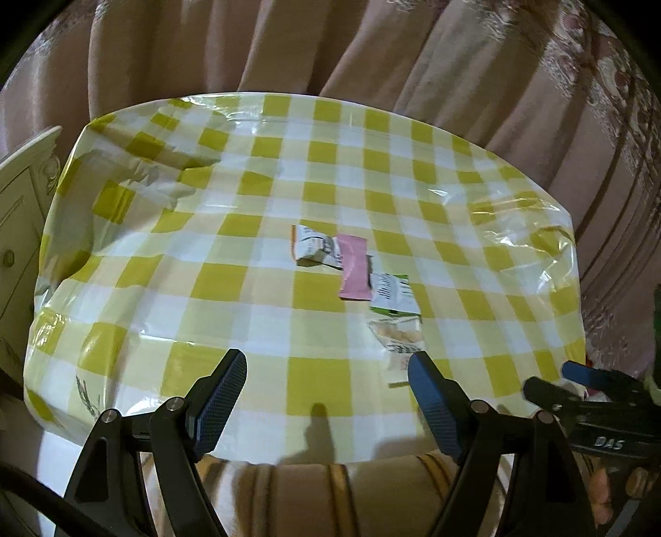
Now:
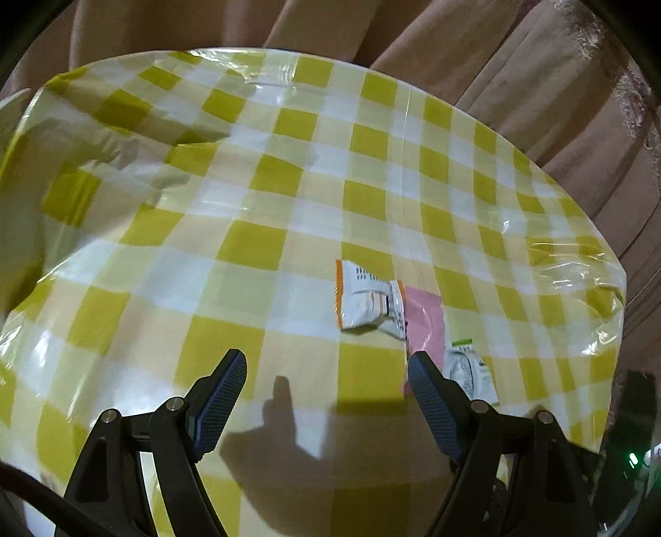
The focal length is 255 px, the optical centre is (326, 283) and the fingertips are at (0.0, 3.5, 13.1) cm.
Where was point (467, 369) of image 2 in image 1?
[387, 282]
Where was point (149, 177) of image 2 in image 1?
[168, 191]
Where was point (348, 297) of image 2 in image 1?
[298, 243]
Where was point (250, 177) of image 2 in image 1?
[236, 186]
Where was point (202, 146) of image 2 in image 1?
[202, 169]
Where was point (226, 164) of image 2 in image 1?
[219, 180]
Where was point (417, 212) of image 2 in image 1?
[361, 196]
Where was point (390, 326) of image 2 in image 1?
[329, 260]
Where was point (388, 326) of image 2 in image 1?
[328, 260]
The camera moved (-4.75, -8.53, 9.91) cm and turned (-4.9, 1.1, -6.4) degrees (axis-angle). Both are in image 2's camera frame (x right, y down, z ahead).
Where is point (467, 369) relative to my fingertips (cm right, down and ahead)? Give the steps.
Same point in image 1: (387, 282)
Lens distortion: too large to triangulate
Depth ≈ 17.0 cm
Right of the camera ≈ 11.0 cm
Down from the camera ≈ 6.7 cm
Offset = (right, down, depth) − fingertips = (11.0, 6.7, 17.0) − (0.0, 3.5, 13.1) = (11.0, 3.2, 3.9) cm
If I closed now, would that point be between the fingertips? no
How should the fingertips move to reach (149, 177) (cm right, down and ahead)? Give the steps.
Same point in image 1: (168, 191)
Lens distortion: too large to triangulate
Depth ≈ 20.3 cm
Right of the camera ≈ -18.6 cm
Down from the camera ≈ -11.1 cm
Offset = (right, down, depth) − fingertips = (-18.6, -11.1, 20.3) − (0.0, 3.5, 13.1) = (-18.6, -14.6, 7.2) cm
If I closed now, would that point be between the fingertips? no
